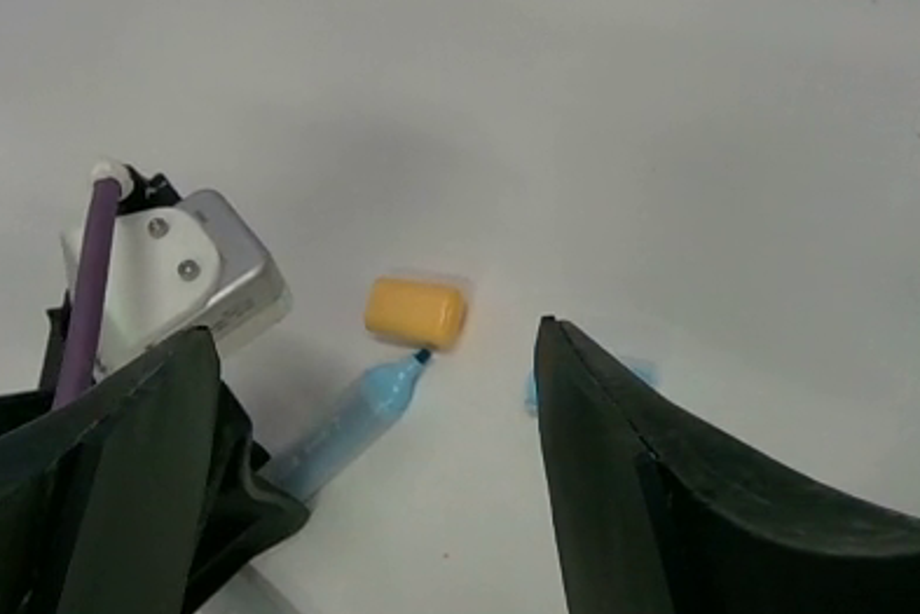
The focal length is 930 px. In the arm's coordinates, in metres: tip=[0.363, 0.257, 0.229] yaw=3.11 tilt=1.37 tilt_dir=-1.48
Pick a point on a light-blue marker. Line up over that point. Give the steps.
Light-blue marker: pixel (380, 394)
Going straight down, the gripper lands at: (712, 516)
Gap right in the picture ~ -0.121 m
Gap up in the picture ~ 0.057 m
Picture right, in the arm's axes = (cos(yaw), sin(yaw)) = (cos(3.11), sin(3.11)) = (-1.000, 0.032)
Picture up, in the arm's axes = (-sin(yaw), cos(yaw)) = (-0.032, -1.000)
Move = gap right * picture right + gap up * picture up = -0.121 * (-1.000, 0.032) + 0.057 * (-0.032, -1.000) = (0.119, -0.061) m
New position = tip + move = (0.363, 0.257) + (0.119, -0.061) = (0.482, 0.196) m
Length of the move = sqrt(0.119**2 + (-0.061)**2) = 0.134 m
Lined up already (within 0.02 m)? 0.134 >= 0.02, so no
